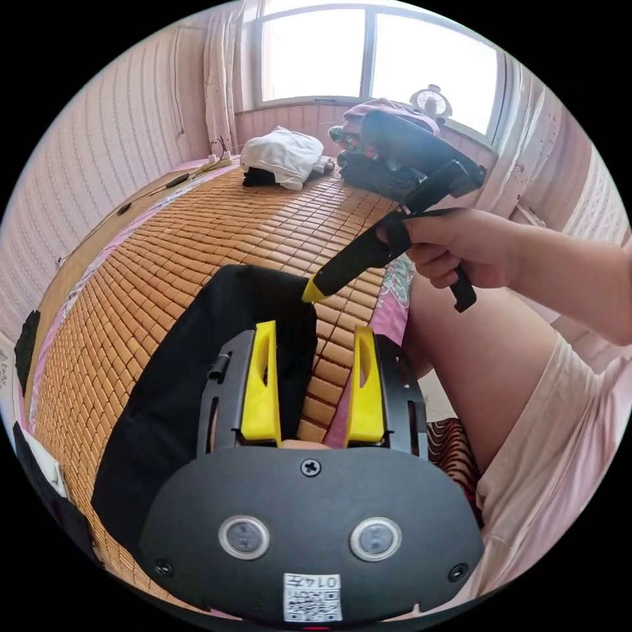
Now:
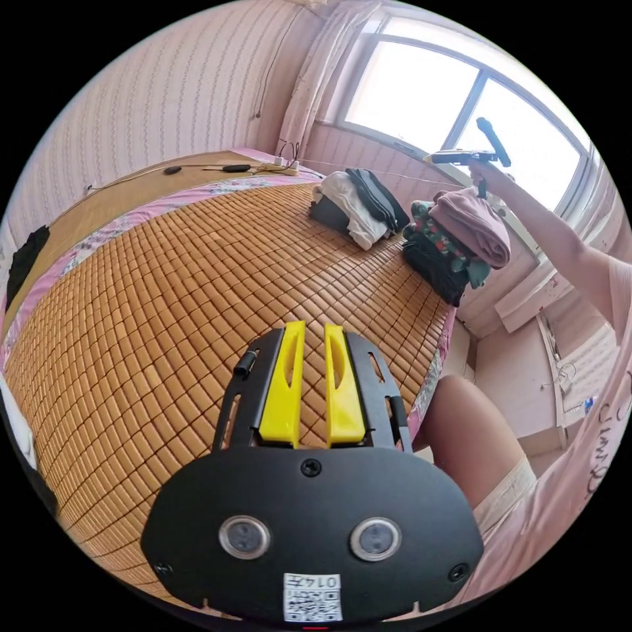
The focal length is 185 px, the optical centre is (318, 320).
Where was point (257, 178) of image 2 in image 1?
[197, 180]
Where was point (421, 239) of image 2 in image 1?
[352, 158]
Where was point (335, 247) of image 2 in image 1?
[273, 196]
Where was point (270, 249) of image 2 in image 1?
[213, 218]
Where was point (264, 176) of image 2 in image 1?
[203, 176]
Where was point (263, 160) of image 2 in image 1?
[200, 165]
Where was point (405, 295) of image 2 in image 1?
[350, 206]
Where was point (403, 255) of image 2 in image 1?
[343, 180]
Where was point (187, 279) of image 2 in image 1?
[151, 267]
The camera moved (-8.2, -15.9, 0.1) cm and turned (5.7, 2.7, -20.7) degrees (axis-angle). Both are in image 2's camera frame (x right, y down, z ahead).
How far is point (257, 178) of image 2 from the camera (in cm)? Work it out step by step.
Match in image 1: (197, 180)
Lens distortion: too large to triangulate
Estimated depth ≈ 77.3 cm
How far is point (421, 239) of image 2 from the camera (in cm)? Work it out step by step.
Match in image 1: (352, 158)
Lens distortion: too large to triangulate
Estimated depth ≈ 54.7 cm
